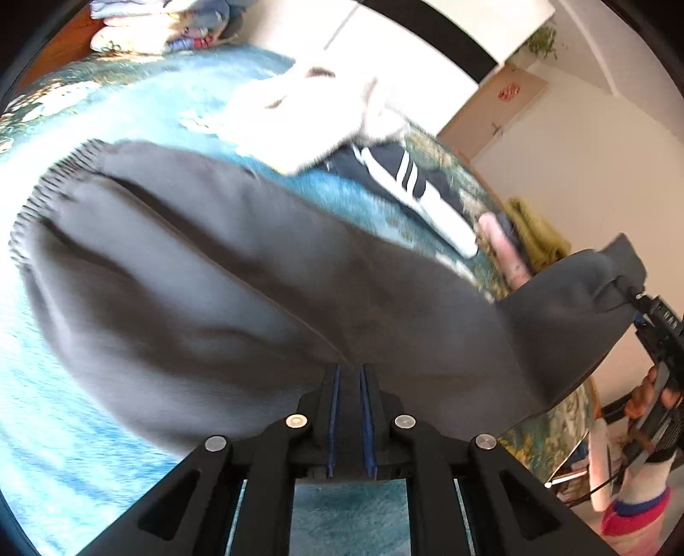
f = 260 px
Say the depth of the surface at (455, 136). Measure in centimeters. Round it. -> 281 cm
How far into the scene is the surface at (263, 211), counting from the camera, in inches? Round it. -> 7 in
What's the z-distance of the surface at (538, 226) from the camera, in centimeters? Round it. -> 42 cm
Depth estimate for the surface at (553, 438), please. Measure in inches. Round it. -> 12 in
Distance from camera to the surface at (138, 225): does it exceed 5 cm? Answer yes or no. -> Yes
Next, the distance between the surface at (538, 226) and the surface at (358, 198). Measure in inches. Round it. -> 15 in
